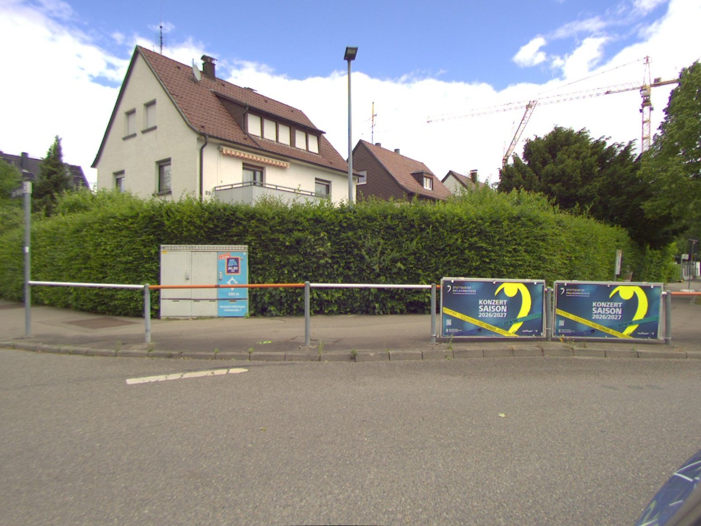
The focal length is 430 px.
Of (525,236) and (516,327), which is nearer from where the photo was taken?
(516,327)

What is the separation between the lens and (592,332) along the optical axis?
7.54 meters

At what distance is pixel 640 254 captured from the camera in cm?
1921

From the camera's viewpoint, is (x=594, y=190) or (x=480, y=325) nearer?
(x=480, y=325)

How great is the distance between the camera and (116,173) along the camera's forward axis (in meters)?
22.0

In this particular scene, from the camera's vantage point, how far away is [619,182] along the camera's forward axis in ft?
62.6

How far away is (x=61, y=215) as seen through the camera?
12555mm

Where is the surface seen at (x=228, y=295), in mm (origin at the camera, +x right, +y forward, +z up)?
(-2830, 9982, -728)

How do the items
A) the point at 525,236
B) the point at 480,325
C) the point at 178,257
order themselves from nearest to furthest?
the point at 480,325, the point at 178,257, the point at 525,236

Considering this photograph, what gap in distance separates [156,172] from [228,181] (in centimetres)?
368

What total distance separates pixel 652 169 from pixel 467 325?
15.0m

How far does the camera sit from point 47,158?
2713cm

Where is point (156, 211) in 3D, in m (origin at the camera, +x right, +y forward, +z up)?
(-4.58, 10.09, 1.18)

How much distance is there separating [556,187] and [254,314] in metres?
15.8

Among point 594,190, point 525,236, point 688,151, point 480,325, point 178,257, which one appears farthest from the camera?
point 594,190

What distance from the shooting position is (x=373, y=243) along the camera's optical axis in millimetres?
10241

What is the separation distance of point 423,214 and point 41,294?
434 inches

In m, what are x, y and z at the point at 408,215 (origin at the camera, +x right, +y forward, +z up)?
(1.39, 10.40, 1.09)

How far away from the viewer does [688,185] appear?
53.6 ft

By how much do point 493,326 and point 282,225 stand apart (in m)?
5.26

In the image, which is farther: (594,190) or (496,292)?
(594,190)

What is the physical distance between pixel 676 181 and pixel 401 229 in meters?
12.7

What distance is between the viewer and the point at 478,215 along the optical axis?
10.8 m
